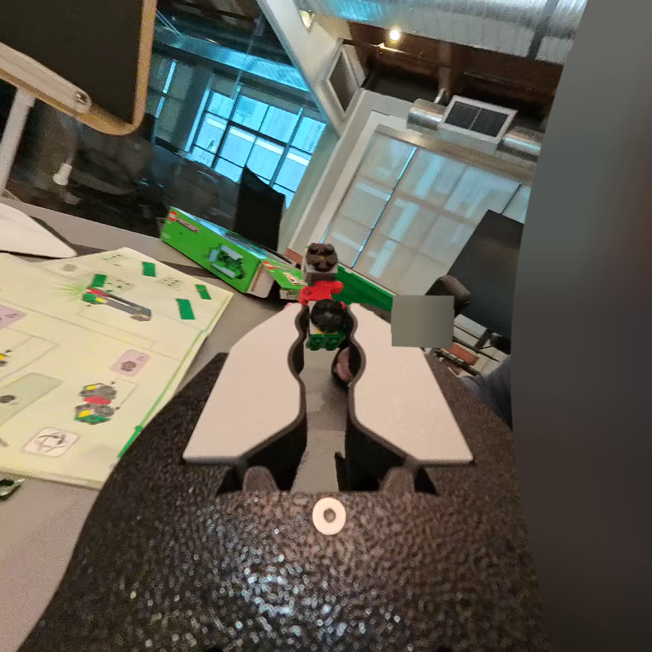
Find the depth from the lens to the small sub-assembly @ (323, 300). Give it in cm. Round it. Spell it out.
Thirteen centimetres.
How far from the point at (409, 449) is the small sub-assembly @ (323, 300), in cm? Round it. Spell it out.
Eight centimetres.
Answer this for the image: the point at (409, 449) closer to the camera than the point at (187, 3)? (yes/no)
Yes.
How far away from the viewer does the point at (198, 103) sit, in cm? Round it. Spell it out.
Four hundred eighty-two centimetres.
